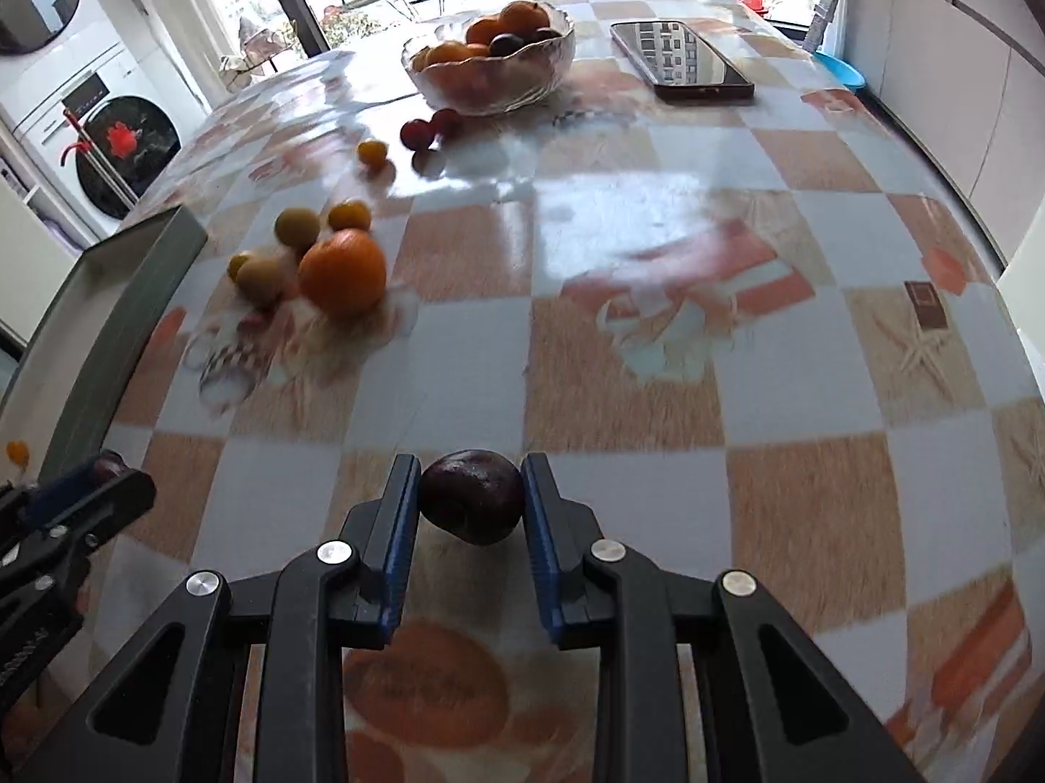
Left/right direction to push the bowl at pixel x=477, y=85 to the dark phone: right.
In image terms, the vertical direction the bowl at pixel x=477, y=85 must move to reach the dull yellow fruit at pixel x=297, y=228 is down.
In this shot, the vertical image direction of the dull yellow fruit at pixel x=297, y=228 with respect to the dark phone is down.
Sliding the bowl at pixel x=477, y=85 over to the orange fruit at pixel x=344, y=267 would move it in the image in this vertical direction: down.
